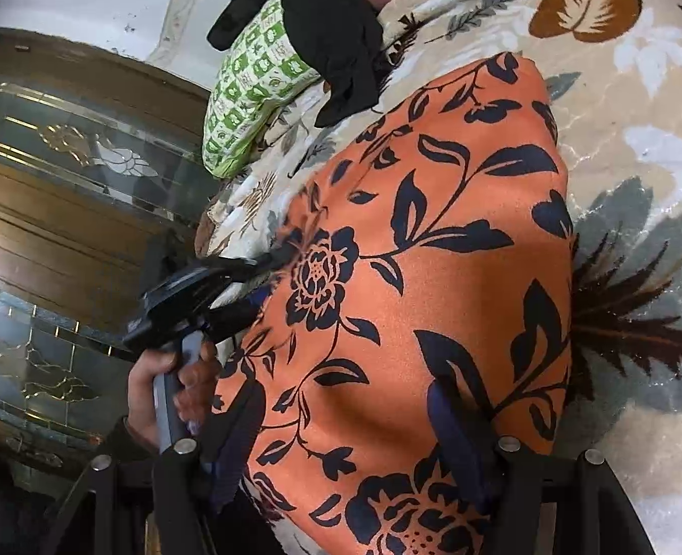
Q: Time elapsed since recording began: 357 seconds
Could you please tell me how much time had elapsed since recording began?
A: 357 seconds had elapsed since recording began.
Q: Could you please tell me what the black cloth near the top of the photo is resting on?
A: The black cloth is lying partly on the green and white checked pillow.
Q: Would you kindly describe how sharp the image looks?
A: The image is somewhat soft and grainy, though the main patterns are still clear.
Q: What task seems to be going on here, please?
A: Handling a fabric item with grippers
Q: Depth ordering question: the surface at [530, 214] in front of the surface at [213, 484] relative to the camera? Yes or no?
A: No.
